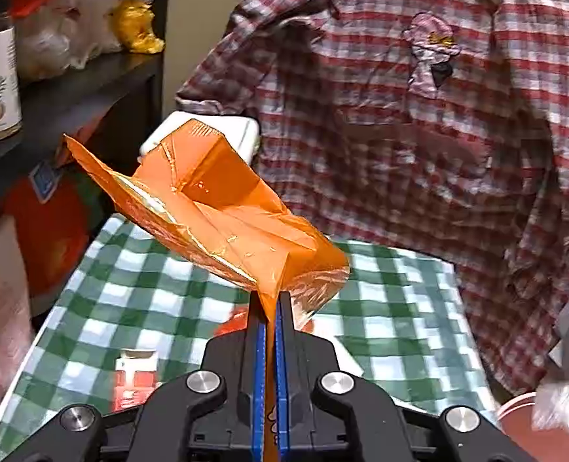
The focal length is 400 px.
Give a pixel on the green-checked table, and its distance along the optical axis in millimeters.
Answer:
(140, 293), 424 millimeters

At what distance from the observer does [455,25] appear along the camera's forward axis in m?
0.596

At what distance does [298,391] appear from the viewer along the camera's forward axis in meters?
0.081

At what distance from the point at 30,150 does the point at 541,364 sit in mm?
848

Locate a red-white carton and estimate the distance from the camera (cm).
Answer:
(137, 378), 31.0 cm

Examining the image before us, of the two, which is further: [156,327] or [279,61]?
[279,61]

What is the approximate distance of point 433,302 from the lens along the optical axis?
19.26 inches

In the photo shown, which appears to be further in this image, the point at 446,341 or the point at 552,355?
the point at 552,355

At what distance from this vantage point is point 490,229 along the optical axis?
717mm

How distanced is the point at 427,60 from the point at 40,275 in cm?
75.2

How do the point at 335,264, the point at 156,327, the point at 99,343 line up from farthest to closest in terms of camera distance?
the point at 156,327 → the point at 99,343 → the point at 335,264

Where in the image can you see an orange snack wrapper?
(219, 208)

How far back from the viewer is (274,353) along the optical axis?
4.00 inches

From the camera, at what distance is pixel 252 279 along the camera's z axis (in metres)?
0.120

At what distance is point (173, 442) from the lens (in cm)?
6.3

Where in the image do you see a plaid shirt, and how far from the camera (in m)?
[435,116], 0.688 m

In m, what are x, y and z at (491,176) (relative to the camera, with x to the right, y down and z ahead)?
(0.375, -0.093, 0.655)

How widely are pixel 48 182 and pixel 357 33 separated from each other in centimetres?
60.5

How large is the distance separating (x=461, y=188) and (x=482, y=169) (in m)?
0.055

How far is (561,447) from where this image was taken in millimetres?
402

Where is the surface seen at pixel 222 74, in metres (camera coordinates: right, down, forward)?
(-0.124, -0.317, 0.767)
